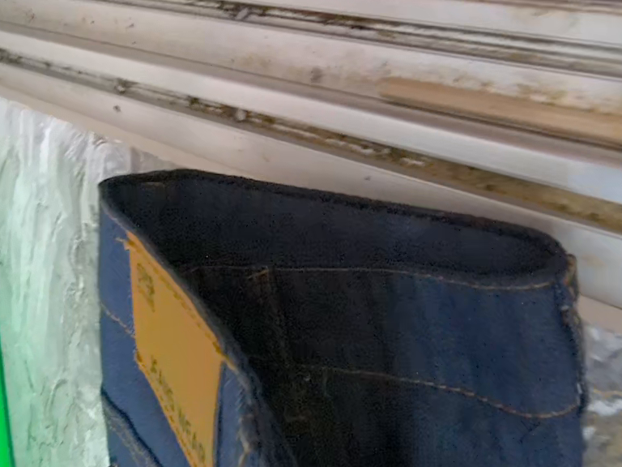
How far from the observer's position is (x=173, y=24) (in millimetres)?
285

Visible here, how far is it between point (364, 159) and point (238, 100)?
0.064 meters

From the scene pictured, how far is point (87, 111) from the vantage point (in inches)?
11.58

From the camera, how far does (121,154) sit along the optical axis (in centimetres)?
26.0

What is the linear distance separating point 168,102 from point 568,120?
18.0 centimetres

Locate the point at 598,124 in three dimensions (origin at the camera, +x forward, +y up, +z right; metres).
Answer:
(0.185, 0.034, 0.096)

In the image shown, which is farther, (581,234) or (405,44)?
(405,44)

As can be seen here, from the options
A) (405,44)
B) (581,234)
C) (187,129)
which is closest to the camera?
(581,234)

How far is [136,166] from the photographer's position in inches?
10.06

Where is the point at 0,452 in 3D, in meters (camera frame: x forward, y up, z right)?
(0.397, -0.153, -0.232)

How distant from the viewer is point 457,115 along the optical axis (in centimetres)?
21.1

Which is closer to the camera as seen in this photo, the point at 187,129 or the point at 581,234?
the point at 581,234

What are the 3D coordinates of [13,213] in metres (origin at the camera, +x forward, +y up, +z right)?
(0.331, 0.011, -0.183)

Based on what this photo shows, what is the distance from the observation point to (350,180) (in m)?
0.213

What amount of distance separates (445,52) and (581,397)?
126mm

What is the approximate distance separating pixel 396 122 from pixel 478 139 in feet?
0.098

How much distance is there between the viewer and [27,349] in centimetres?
36.1

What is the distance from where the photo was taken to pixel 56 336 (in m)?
0.335

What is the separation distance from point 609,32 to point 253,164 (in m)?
0.139

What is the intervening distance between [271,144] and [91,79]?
0.437 feet

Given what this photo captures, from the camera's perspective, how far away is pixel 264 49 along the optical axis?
0.840ft

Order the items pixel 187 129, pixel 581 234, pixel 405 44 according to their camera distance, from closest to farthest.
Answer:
pixel 581 234 → pixel 405 44 → pixel 187 129

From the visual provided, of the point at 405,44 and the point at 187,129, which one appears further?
the point at 187,129
